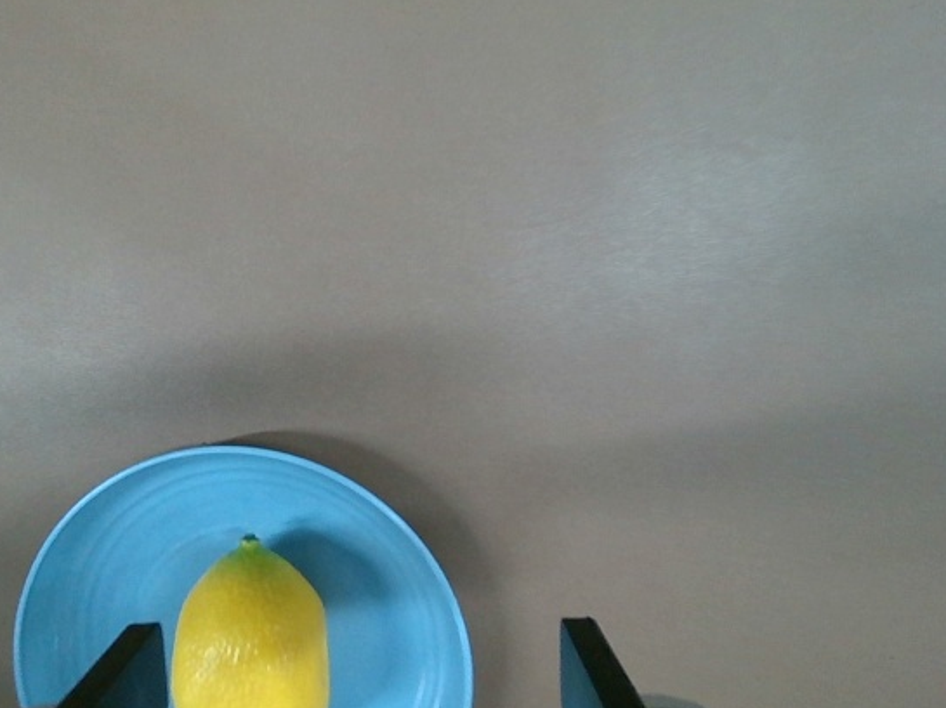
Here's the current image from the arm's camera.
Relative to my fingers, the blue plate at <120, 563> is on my left.
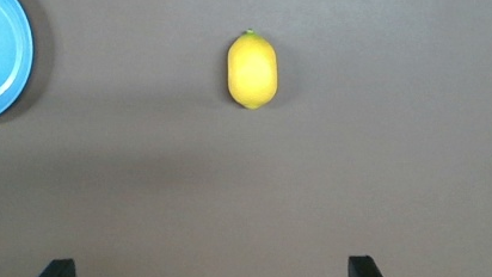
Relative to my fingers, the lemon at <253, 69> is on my right.
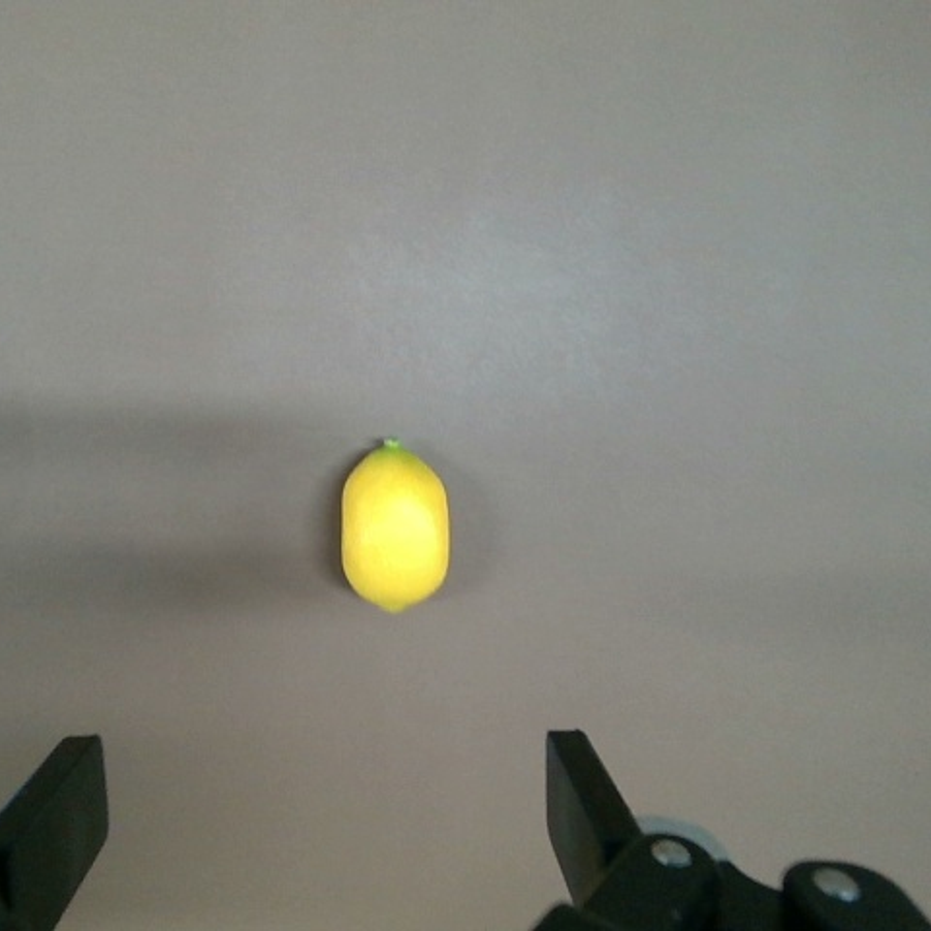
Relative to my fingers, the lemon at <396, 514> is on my right.
